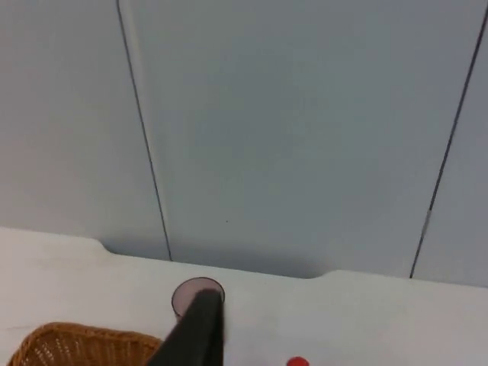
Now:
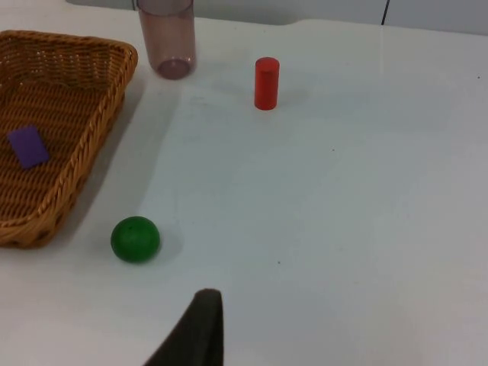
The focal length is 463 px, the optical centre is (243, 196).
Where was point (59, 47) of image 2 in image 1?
[97, 341]
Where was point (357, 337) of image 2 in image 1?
out of view
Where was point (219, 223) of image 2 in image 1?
out of view
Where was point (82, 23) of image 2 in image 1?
[121, 278]
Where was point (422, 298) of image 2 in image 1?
out of view
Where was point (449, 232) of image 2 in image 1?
out of view
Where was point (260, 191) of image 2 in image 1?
out of view
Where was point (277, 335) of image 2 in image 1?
out of view
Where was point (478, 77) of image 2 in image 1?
out of view
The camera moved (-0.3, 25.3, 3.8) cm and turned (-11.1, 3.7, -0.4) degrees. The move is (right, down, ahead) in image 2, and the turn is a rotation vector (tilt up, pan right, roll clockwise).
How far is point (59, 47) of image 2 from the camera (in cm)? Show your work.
In image 1: (97, 341)
Lens distortion: small
With the camera's turn undone = (97, 341) rotated by (11.1, -3.7, 0.4) degrees = (69, 248)
Parallax in y = 248 - 47 = 201 px
Pixels from centre = 248 - 196 = 52 px
Depth = (focal length * move down - pixels from centre * move ahead) / parallax = (463 * 25.3 - 52 * 3.8) / 201 = (11713.9 - 197.6) / 201 = 11516.3 / 201 = 57.3 cm
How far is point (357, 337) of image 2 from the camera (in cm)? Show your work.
In image 1: out of view, so can't triangulate
Estimated depth ~ 39.8 cm
